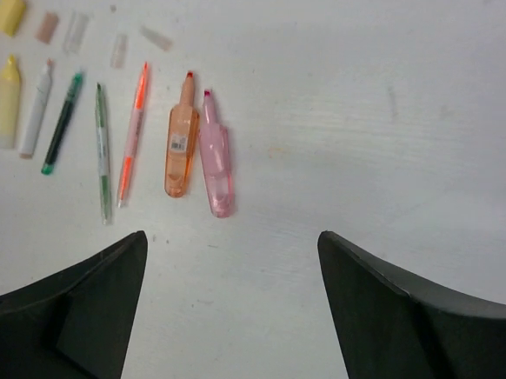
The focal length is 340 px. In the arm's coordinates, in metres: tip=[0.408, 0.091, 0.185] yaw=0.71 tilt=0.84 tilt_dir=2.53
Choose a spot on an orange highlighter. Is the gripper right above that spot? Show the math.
Orange highlighter: at (136, 121)
Where the gripper would land: (282, 188)
Gap right in the picture ≈ -0.145 m
Gap up in the picture ≈ 0.066 m
Picture right, in the arm's axes = (cos(yaw), sin(yaw)) = (cos(0.71), sin(0.71)) = (0.758, 0.652)
Picture up, in the arm's axes = (-sin(yaw), cos(yaw)) = (-0.652, 0.758)
Move = gap right * picture right + gap up * picture up = -0.145 * (0.758, 0.652) + 0.066 * (-0.652, 0.758) = (-0.153, -0.045) m
Target = tip + move = (0.408, 0.091) + (-0.153, -0.045) = (0.255, 0.046) m
Length of the move = sqrt((-0.153)^2 + (-0.045)^2) = 0.159 m
Lined up (within 0.02 m)? 0.159 >= 0.02, so no
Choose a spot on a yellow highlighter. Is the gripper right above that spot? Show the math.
Yellow highlighter: at (8, 89)
Where the gripper would land: (282, 188)
Gap right in the picture ≈ -0.298 m
Gap up in the picture ≈ 0.104 m
Picture right, in the arm's axes = (cos(yaw), sin(yaw)) = (cos(0.71), sin(0.71)) = (0.758, 0.652)
Picture up, in the arm's axes = (-sin(yaw), cos(yaw)) = (-0.652, 0.758)
Move = gap right * picture right + gap up * picture up = -0.298 * (0.758, 0.652) + 0.104 * (-0.652, 0.758) = (-0.294, -0.115) m
Target = tip + move = (0.408, 0.091) + (-0.294, -0.115) = (0.114, -0.024) m
Length of the move = sqrt((-0.294)^2 + (-0.115)^2) = 0.316 m
Lined up (within 0.02 m)? 0.316 >= 0.02, so no
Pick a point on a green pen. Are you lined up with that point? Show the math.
Green pen: at (101, 105)
Where the gripper would land: (282, 188)
Gap right in the picture ≈ -0.185 m
Gap up in the picture ≈ 0.082 m
Picture right, in the arm's axes = (cos(yaw), sin(yaw)) = (cos(0.71), sin(0.71)) = (0.758, 0.652)
Picture up, in the arm's axes = (-sin(yaw), cos(yaw)) = (-0.652, 0.758)
Move = gap right * picture right + gap up * picture up = -0.185 * (0.758, 0.652) + 0.082 * (-0.652, 0.758) = (-0.194, -0.058) m
Target = tip + move = (0.408, 0.091) + (-0.194, -0.058) = (0.214, 0.033) m
Length of the move = sqrt((-0.194)^2 + (-0.058)^2) = 0.202 m
Lined up (within 0.02 m)? 0.202 >= 0.02, so no
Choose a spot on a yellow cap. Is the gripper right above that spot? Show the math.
Yellow cap: at (6, 16)
Where the gripper would land: (282, 188)
Gap right in the picture ≈ -0.290 m
Gap up in the picture ≈ 0.178 m
Picture right, in the arm's axes = (cos(yaw), sin(yaw)) = (cos(0.71), sin(0.71)) = (0.758, 0.652)
Picture up, in the arm's axes = (-sin(yaw), cos(yaw)) = (-0.652, 0.758)
Move = gap right * picture right + gap up * picture up = -0.290 * (0.758, 0.652) + 0.178 * (-0.652, 0.758) = (-0.336, -0.054) m
Target = tip + move = (0.408, 0.091) + (-0.336, -0.054) = (0.072, 0.037) m
Length of the move = sqrt((-0.336)^2 + (-0.054)^2) = 0.340 m
Lined up (within 0.02 m)? 0.340 >= 0.02, so no
